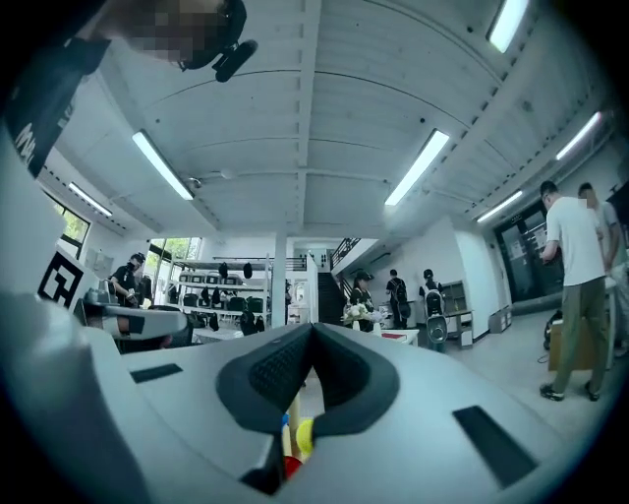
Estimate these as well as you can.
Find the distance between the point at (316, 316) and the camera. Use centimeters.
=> Maybe 447.9 cm.
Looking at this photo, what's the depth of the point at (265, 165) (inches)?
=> That's 72.6 in.
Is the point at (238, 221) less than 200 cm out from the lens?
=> no
